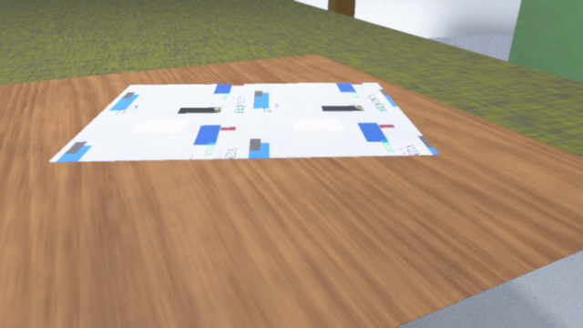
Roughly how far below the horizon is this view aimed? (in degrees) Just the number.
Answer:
26
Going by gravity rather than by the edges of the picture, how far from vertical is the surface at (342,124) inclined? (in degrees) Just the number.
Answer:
90
